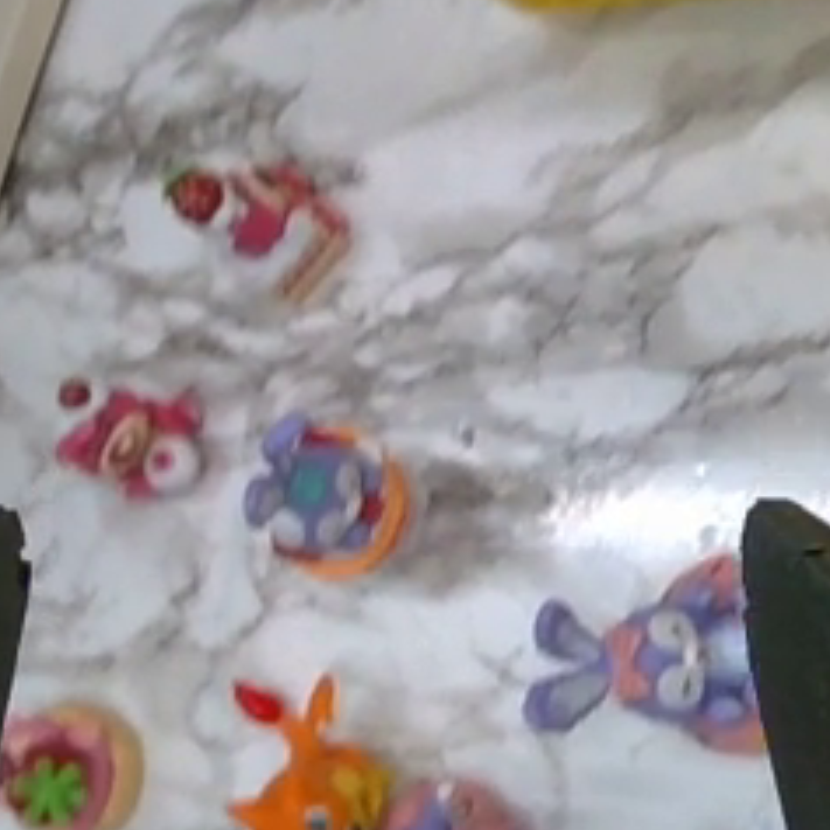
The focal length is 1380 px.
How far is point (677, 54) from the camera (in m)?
0.509
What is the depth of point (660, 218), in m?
0.498
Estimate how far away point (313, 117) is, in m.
0.580
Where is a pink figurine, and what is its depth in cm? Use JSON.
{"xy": [131, 439], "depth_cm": 53.7}
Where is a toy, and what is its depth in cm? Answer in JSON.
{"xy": [309, 824], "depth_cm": 44.7}
